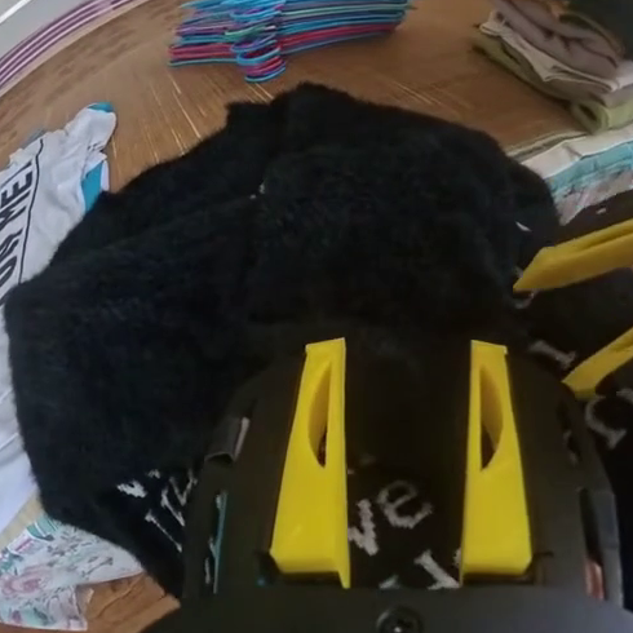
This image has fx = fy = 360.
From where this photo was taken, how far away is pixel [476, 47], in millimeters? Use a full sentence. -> Pixel [476, 47] is at a depth of 552 millimeters.
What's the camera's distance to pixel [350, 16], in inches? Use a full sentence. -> From the lens, pixel [350, 16] is about 21.2 inches away.
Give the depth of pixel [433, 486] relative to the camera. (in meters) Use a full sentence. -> Seen from the camera, pixel [433, 486] lies at a depth of 0.198 meters.
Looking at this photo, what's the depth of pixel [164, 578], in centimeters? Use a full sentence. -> The camera is separated from pixel [164, 578] by 28.3 centimeters.
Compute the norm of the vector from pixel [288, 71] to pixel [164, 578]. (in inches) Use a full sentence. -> From pixel [288, 71] to pixel [164, 578] it is 28.7 inches.
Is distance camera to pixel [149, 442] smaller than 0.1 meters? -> No.
